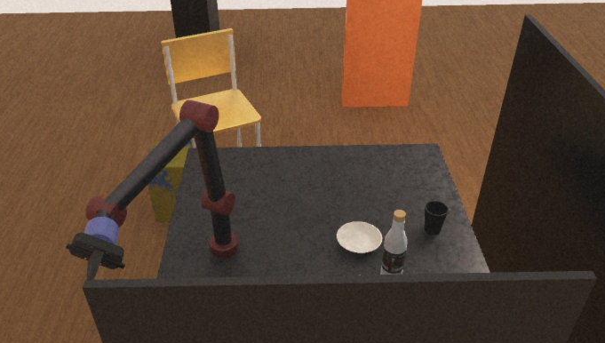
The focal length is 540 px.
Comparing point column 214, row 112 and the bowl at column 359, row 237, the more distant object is the bowl at column 359, row 237.
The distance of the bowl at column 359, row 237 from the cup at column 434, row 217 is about 0.8 ft.
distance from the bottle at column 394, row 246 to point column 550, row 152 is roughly 1.9 ft
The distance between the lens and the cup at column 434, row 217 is 5.3 ft.
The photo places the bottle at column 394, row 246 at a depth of 4.7 ft.
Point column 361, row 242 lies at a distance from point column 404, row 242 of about 0.7 ft.
